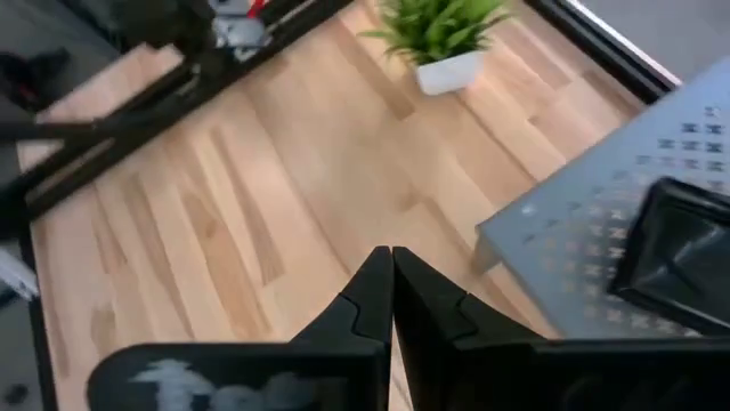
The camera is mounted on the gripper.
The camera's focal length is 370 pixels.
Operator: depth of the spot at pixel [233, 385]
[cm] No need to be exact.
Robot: 3 centimetres
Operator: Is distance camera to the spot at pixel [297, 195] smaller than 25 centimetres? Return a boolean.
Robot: false
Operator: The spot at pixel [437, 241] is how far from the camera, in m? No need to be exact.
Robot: 0.38 metres
